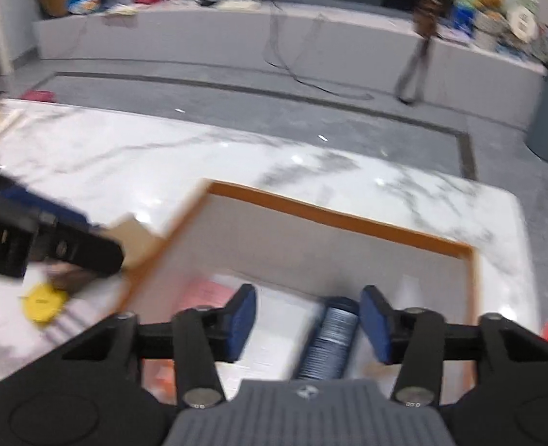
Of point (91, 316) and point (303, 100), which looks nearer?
point (91, 316)

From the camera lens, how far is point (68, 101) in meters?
1.605

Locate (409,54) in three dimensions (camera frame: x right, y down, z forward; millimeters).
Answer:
(564, -717, 1355)

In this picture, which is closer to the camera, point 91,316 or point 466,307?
point 466,307

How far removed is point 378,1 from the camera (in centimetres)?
146.3

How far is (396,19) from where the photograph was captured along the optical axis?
4.707 ft

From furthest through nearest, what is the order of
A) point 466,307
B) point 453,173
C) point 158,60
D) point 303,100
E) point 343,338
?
point 158,60
point 303,100
point 453,173
point 343,338
point 466,307

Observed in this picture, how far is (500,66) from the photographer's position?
3.972ft

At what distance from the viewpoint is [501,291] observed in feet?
1.111

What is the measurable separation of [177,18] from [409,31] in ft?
3.753

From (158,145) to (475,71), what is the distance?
1.373m

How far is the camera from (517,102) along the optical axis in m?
1.277

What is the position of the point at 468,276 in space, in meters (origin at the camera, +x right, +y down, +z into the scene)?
(0.138, 0.040, 0.233)

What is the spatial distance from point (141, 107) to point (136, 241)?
1376 mm

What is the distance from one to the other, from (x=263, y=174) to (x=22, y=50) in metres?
2.790

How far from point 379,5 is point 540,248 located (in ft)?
4.328

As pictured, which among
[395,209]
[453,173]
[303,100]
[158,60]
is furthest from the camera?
[158,60]

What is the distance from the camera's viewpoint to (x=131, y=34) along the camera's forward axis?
5.797 feet

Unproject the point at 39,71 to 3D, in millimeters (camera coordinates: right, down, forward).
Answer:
(-1657, -1006, 1980)

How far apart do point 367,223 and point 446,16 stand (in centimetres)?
162.2

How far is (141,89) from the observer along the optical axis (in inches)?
63.71

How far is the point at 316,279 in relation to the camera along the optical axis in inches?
12.10

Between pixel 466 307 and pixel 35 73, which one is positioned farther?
pixel 35 73
